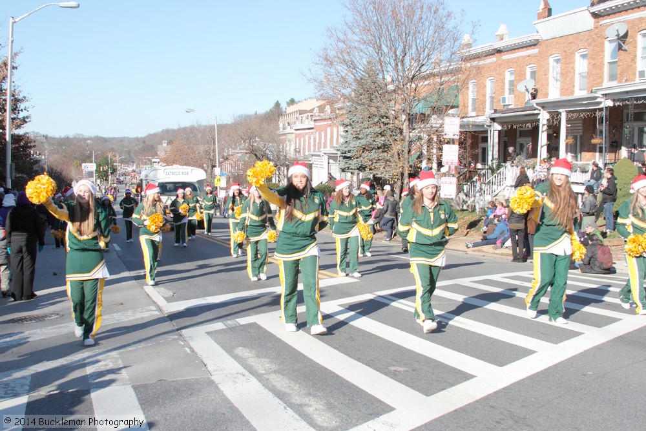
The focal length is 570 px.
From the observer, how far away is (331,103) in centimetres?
2378

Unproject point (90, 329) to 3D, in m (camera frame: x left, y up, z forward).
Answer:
(2.79, -1.36, 6.87)

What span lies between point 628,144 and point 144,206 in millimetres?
19675

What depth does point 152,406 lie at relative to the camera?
193 inches

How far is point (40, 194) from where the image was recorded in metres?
6.23

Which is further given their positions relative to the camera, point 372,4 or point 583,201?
point 372,4

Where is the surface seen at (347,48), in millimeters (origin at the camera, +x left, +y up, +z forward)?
(-976, 6568, 22500)

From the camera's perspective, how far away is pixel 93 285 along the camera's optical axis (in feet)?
22.2

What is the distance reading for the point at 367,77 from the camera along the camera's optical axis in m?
22.9

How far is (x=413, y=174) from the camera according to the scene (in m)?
30.2

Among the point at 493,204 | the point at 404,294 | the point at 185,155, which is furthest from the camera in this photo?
the point at 185,155

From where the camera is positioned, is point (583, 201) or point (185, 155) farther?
point (185, 155)

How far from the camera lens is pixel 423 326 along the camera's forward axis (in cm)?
712

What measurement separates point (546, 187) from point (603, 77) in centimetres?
1891

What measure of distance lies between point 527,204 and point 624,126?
729 inches

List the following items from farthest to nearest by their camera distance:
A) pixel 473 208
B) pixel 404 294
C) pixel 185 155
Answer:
pixel 185 155 → pixel 473 208 → pixel 404 294

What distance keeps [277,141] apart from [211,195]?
108 ft

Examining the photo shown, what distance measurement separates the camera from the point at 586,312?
8.14 metres

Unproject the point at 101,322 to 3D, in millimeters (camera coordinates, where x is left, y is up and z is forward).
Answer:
(3059, -1483, 7926)

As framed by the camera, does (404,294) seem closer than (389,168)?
Yes

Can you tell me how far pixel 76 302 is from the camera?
6.75 metres

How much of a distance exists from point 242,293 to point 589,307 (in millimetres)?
5532

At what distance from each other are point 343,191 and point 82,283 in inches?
237
